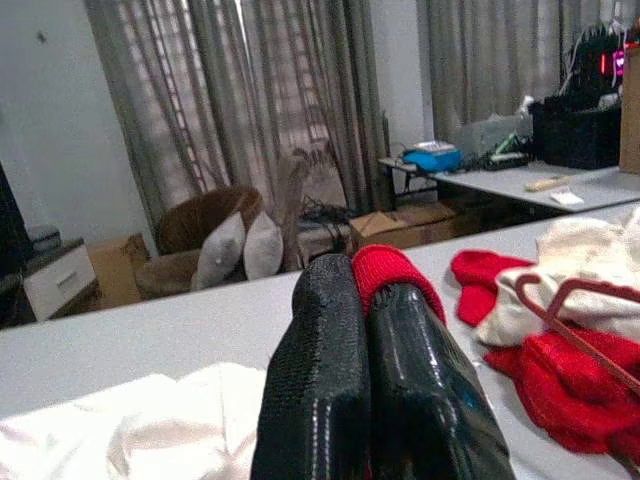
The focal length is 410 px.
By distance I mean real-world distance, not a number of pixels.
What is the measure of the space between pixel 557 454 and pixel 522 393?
0.063m

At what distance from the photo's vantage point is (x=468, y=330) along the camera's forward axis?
497 mm

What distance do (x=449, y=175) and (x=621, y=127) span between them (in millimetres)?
540

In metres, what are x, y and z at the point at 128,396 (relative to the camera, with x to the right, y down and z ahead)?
(-0.204, 0.161, 0.424)

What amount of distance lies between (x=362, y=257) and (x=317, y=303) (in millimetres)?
25

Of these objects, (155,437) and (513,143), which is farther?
(513,143)

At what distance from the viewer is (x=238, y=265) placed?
1.487 m

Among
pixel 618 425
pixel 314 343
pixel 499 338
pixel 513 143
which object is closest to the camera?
pixel 314 343

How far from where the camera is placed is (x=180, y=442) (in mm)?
287

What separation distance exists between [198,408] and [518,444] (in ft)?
0.828

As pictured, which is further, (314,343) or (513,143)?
(513,143)

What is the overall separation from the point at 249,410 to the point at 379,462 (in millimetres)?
256

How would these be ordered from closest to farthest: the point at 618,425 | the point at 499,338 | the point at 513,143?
the point at 618,425 < the point at 499,338 < the point at 513,143

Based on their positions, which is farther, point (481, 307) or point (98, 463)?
point (481, 307)

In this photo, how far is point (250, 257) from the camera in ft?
4.714

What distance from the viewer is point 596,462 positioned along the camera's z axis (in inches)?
11.84

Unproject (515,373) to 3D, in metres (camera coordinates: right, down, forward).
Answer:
(0.185, 0.127, 0.392)

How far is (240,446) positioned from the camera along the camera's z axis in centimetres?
26.8

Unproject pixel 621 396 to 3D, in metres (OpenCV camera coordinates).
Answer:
(0.217, 0.113, 0.297)

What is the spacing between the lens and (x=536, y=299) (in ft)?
1.261

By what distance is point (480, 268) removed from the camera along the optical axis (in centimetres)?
60.4

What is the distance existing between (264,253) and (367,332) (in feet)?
4.505

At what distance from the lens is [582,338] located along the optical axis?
0.333 metres
